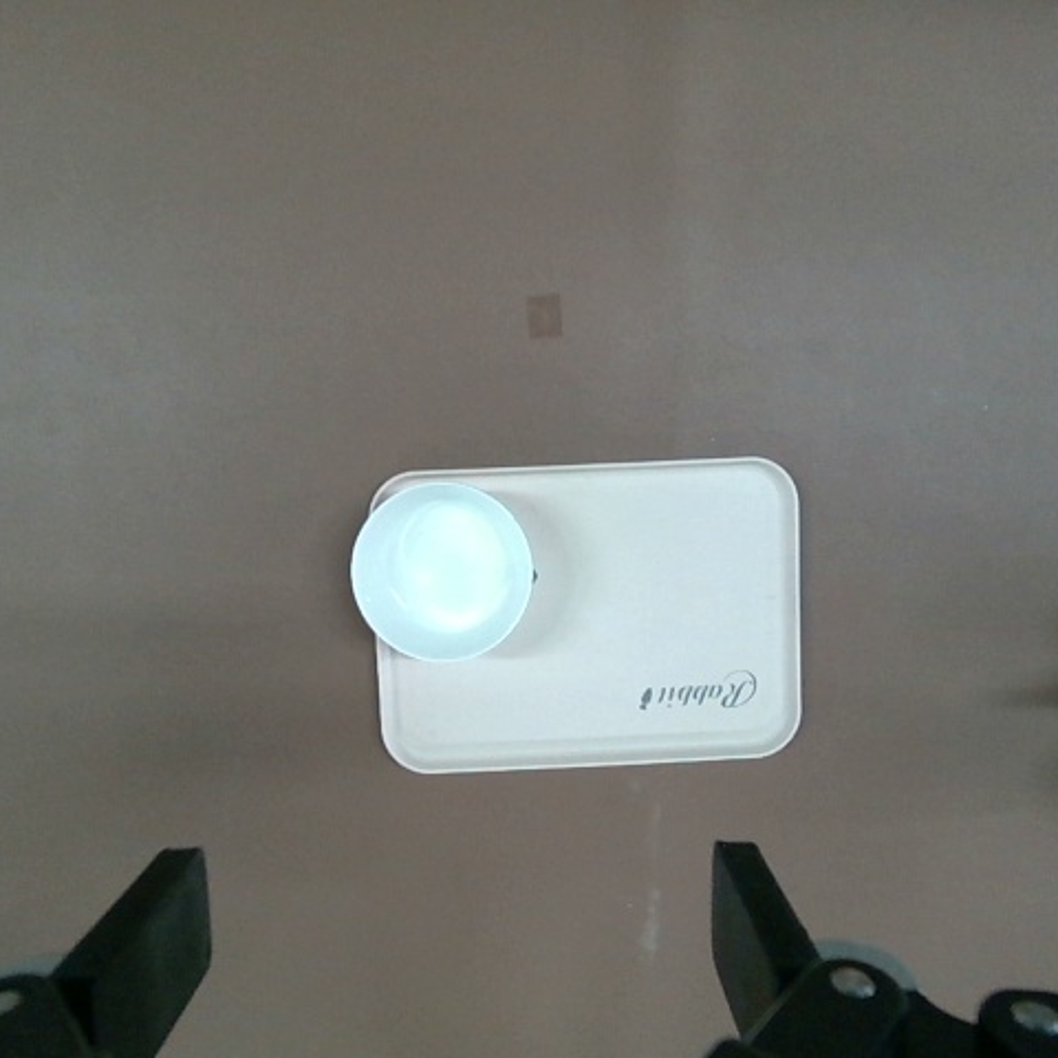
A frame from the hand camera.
distance from camera to the tray located at (x=664, y=640) ... 62.0 cm.
width of the bowl located at (x=441, y=571) in scene ... 12.1 cm.
